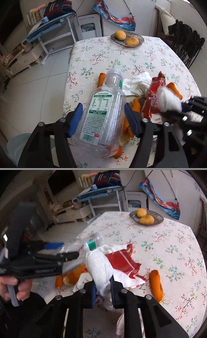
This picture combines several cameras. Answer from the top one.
Q: distance from the desk at (129, 58) to the empty bottle at (103, 109)?
A: approximately 209 mm
Q: Pick the nearer of the empty bottle at (103, 109) and the desk at (129, 58).
A: the empty bottle
Q: Quick check: how far is the spot at pixel (126, 79) from the spot at pixel (75, 98)?
A: approximately 127 mm
Q: How far does the spot at pixel (78, 63) lie from the point of view of this shot?
A: approximately 243 mm
Q: Of the spot at pixel (126, 79) and the spot at pixel (156, 54), which has the smaller depth?
A: the spot at pixel (126, 79)
Q: So how far away from us is the spot at pixel (75, 98) in this picture?
A: approximately 180 mm
Q: Which is nearer to us in this shot, the spot at pixel (40, 96) or the spot at pixel (105, 40)?
A: the spot at pixel (105, 40)
